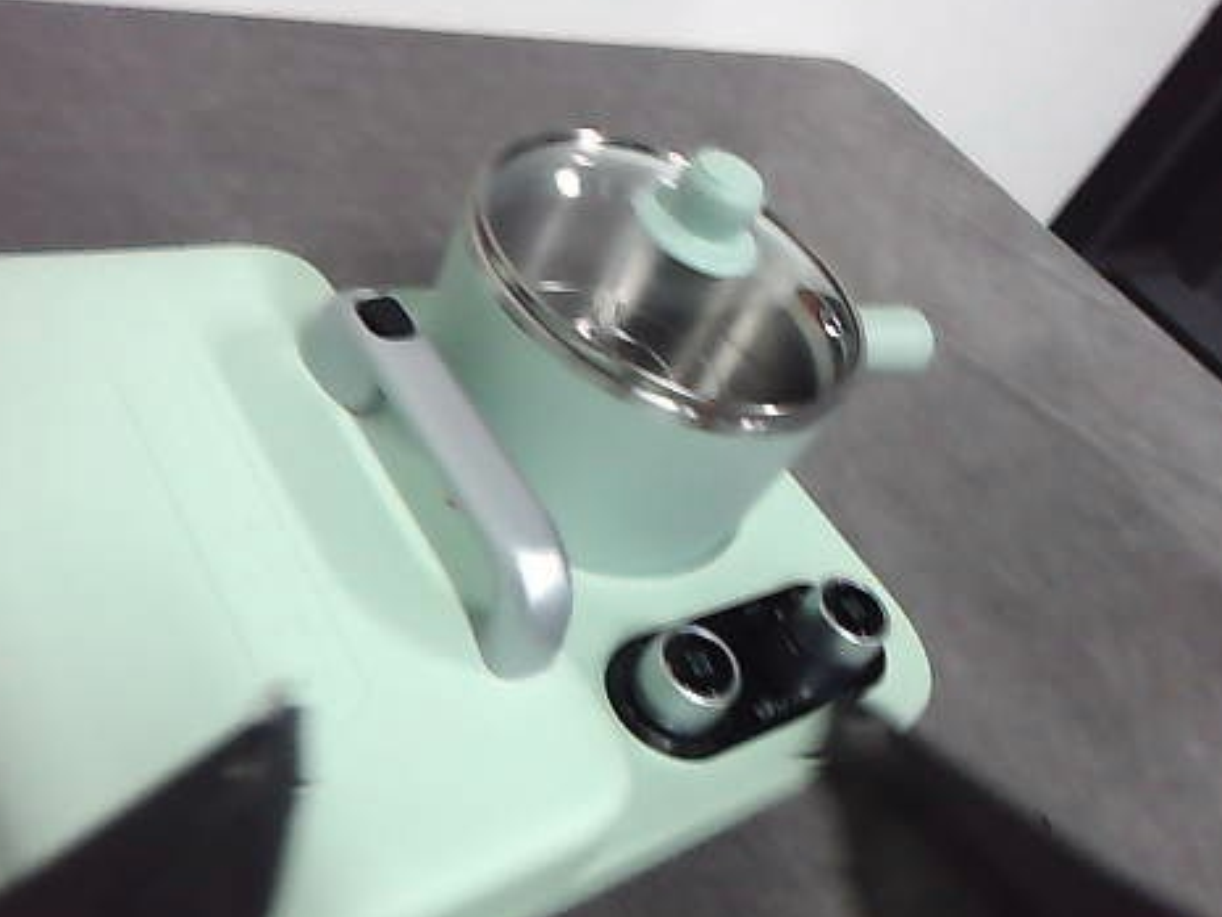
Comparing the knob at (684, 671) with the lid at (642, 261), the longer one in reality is the lid.
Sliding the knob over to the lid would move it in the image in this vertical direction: up.
